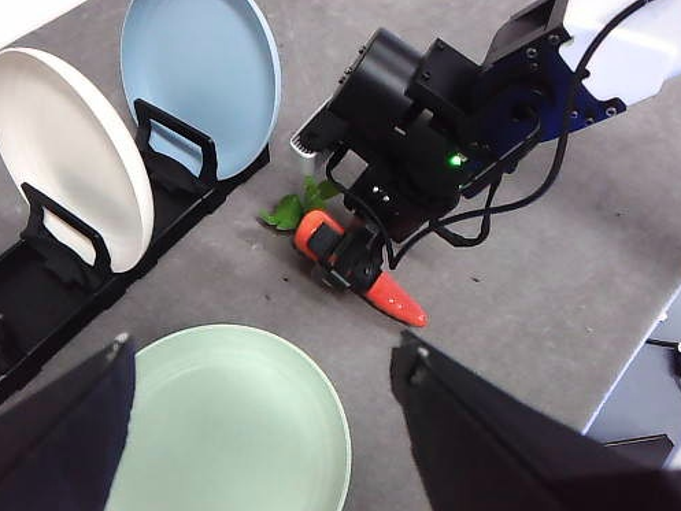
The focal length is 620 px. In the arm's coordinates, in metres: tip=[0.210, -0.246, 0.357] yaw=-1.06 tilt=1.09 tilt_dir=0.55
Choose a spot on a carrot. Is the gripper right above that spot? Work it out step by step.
Carrot: at (396, 300)
Where the gripper would land: below the image
Error right in the image ≈ 0.083 m
Error up in the image ≈ 0.234 m
Image right, in the arm's axes = (cos(yaw), sin(yaw)) = (cos(-1.06), sin(-1.06)) = (0.489, -0.872)
Image up, in the arm's axes = (-sin(yaw), cos(yaw)) = (0.872, 0.489)
Move = error right × image right + error up × image up = 0.083 × (0.489, -0.872) + 0.234 × (0.872, 0.489) = (0.245, 0.042) m
New position = tip + move = (0.210, -0.246) + (0.245, 0.042) = (0.455, -0.204) m
Length of the move = √(0.245² + 0.042²) = 0.249 m
Lined up (within 0.02 m)? 0.249 ≥ 0.02, so no
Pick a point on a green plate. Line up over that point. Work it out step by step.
Green plate: at (222, 440)
Where the gripper would land: below the image
Error right in the image ≈ -0.061 m
Error up in the image ≈ 0.128 m
Image right, in the arm's axes = (cos(yaw), sin(yaw)) = (cos(-1.06), sin(-1.06)) = (0.489, -0.872)
Image up, in the arm's axes = (-sin(yaw), cos(yaw)) = (0.872, 0.489)
Move = error right × image right + error up × image up = -0.061 × (0.489, -0.872) + 0.128 × (0.872, 0.489) = (0.082, 0.116) m
New position = tip + move = (0.210, -0.246) + (0.082, 0.116) = (0.292, -0.130) m
Length of the move = √(0.082² + 0.116²) = 0.142 m
Lined up before the move (within 0.02 m)? 0.142 ≥ 0.02, so no
